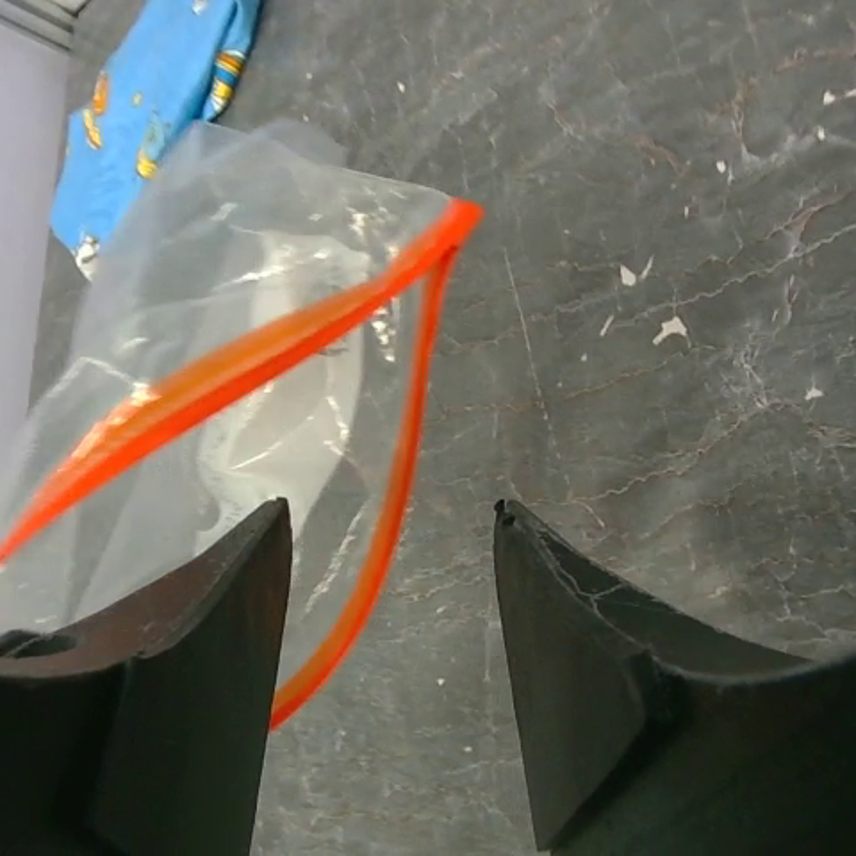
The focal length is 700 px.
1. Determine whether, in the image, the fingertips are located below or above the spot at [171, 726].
above
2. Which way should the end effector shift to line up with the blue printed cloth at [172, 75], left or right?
left
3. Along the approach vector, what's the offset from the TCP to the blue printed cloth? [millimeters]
380
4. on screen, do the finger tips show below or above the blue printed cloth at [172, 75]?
below
